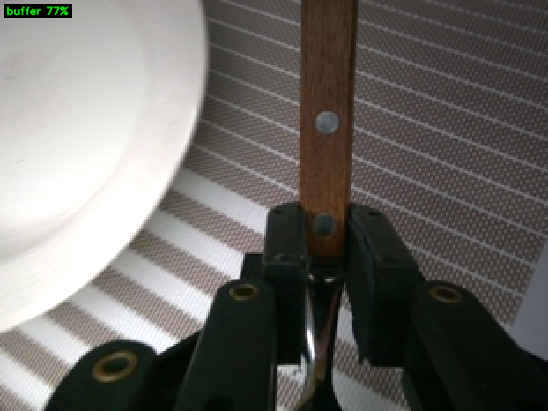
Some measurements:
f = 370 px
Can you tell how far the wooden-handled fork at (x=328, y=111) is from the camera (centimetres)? 8.2
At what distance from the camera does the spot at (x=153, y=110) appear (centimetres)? 15.8
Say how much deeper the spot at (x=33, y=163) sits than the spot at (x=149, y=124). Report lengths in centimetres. 3.4
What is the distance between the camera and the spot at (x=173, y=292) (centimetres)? 16.8
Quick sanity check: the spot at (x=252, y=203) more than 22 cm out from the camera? no
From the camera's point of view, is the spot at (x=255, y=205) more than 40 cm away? no
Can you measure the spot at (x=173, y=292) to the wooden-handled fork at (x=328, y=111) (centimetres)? 11.9
